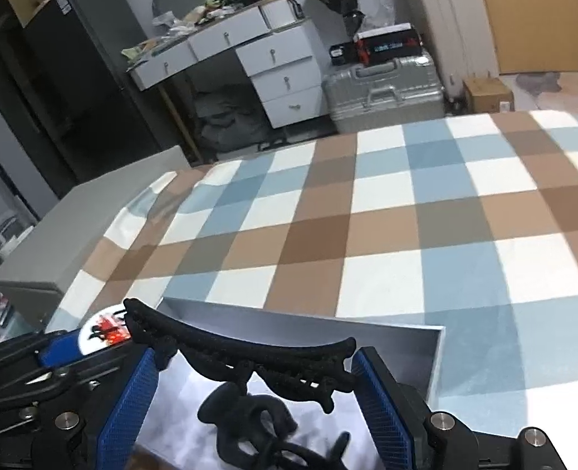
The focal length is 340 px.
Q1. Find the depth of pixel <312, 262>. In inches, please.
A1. Approx. 11.7 in.

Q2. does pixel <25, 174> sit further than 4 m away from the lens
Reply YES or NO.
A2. NO.

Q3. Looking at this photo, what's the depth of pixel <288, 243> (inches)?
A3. Approx. 13.1 in.

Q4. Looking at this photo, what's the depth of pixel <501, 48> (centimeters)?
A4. Approx. 150.6 cm.

